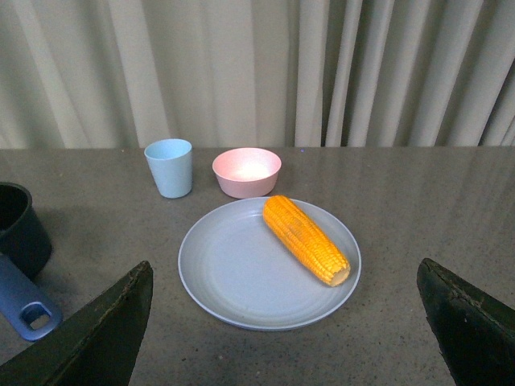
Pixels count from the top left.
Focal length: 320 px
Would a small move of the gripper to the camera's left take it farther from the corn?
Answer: yes
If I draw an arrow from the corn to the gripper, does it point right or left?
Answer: left
